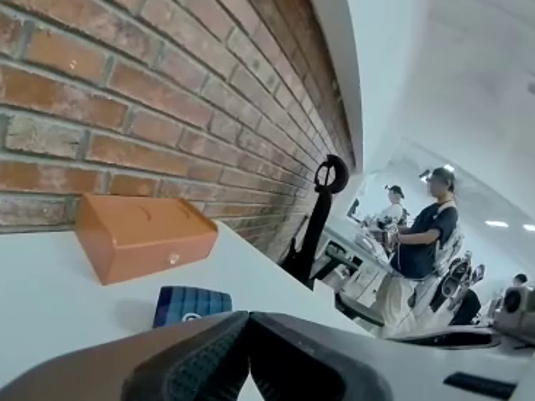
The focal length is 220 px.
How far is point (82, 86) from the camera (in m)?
0.245
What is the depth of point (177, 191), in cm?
51.3
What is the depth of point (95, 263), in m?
0.294
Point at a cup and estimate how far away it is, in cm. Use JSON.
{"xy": [190, 306], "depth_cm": 24.6}
